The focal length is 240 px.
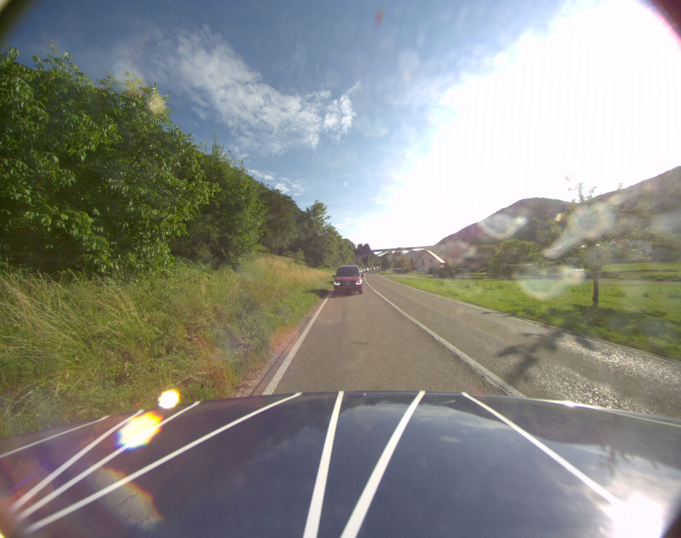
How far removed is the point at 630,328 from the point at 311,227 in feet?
134

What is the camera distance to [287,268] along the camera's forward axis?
83.8 ft

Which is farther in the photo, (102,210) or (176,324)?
(102,210)

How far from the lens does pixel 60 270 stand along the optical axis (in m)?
5.80

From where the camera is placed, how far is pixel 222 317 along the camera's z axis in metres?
6.71

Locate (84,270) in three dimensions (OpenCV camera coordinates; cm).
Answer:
(-731, 4, 687)

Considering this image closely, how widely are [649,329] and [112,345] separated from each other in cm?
1258

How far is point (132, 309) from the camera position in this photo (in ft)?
18.0

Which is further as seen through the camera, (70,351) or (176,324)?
(176,324)

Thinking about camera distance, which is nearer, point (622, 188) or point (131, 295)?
point (131, 295)

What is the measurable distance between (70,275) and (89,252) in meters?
1.22

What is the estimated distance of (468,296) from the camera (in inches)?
556

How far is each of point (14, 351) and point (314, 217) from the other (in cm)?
4213

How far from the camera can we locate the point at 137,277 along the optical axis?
7.20 m

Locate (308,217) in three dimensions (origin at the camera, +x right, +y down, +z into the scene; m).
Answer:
(-6.25, -9.90, 46.65)

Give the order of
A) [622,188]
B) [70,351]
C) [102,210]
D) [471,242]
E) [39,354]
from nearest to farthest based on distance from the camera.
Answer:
[39,354] → [70,351] → [102,210] → [622,188] → [471,242]

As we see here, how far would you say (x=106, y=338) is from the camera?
3905mm

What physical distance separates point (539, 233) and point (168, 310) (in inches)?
675

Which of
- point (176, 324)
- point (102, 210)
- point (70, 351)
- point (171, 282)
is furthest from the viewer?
point (171, 282)

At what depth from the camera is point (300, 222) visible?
45436 millimetres

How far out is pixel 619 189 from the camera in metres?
11.0

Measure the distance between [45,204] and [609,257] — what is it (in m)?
20.3

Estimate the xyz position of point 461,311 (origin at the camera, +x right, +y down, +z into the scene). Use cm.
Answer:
(435, 154, 858)
